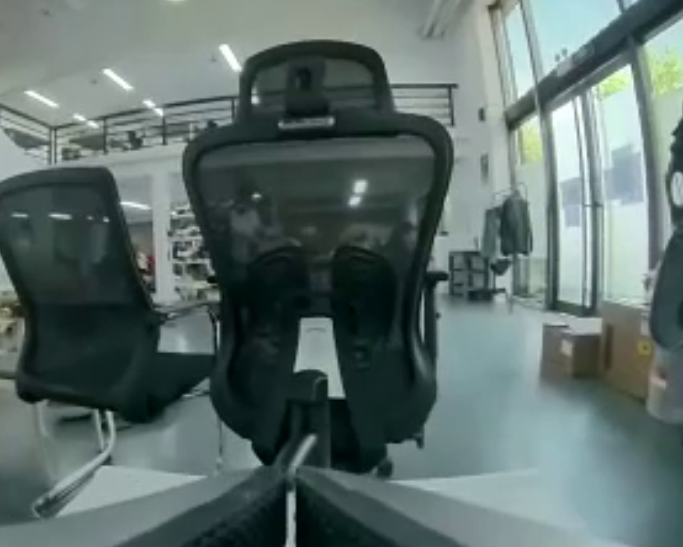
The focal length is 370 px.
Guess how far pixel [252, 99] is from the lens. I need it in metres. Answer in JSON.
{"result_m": 0.688}
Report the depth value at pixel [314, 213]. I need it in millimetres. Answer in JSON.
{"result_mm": 710}
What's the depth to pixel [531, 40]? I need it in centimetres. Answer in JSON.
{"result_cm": 393.0}
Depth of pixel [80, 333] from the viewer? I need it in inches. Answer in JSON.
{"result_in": 31.9}
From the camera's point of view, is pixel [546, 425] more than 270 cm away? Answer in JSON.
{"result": false}
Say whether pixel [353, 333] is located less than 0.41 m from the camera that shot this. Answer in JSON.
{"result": false}
